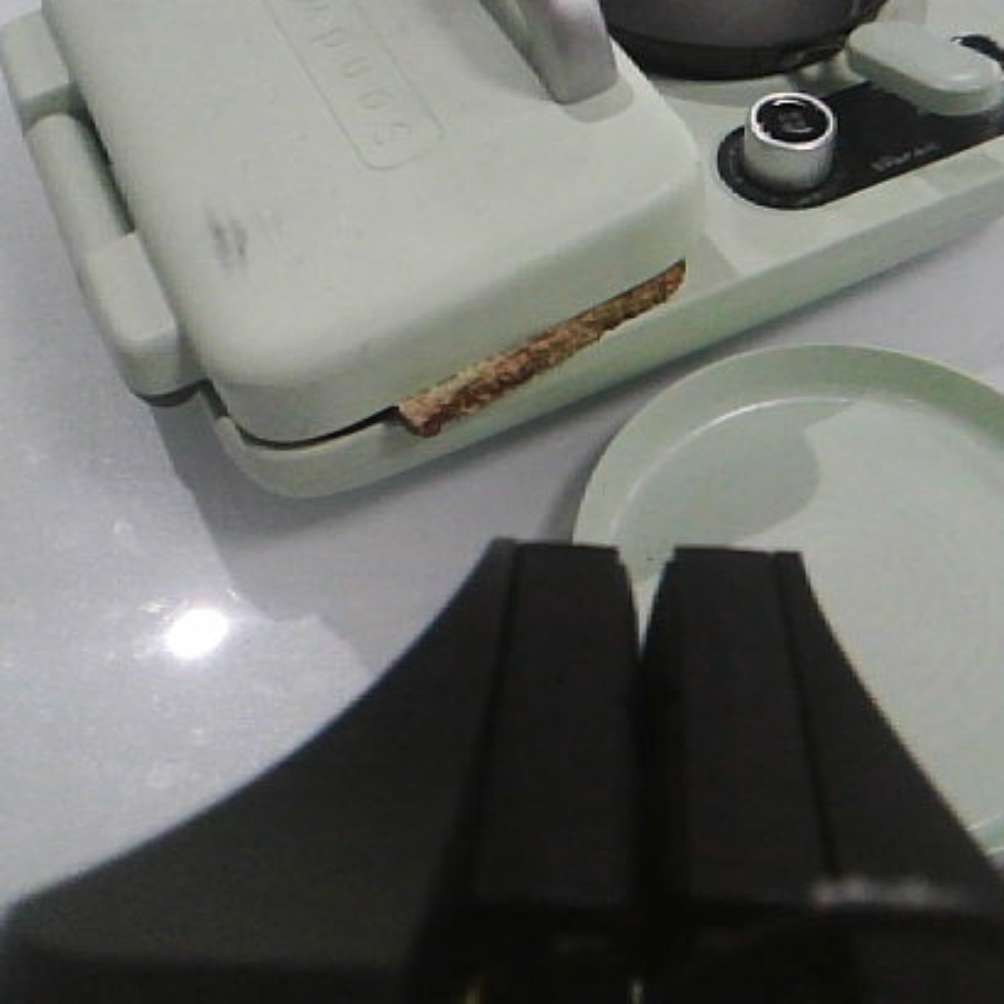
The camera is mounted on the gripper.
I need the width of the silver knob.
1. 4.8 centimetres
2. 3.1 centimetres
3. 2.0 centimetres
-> 2. 3.1 centimetres
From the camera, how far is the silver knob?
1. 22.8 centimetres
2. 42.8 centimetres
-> 2. 42.8 centimetres
